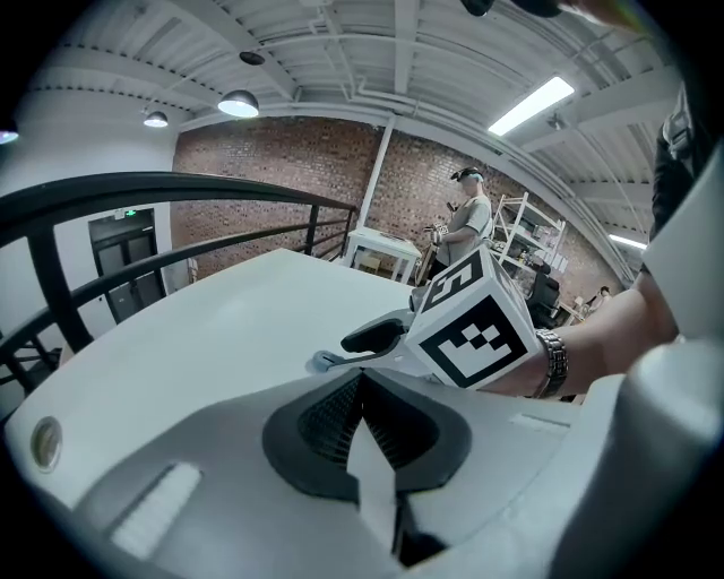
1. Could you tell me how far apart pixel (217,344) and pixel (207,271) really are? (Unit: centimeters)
497.0 cm.
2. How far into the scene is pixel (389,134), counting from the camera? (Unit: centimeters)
200.2 cm.
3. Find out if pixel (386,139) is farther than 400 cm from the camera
No.
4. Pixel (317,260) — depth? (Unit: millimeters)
573 mm.
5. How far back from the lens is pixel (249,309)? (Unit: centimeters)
26.7 cm.
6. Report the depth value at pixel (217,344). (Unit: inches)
7.3 in.
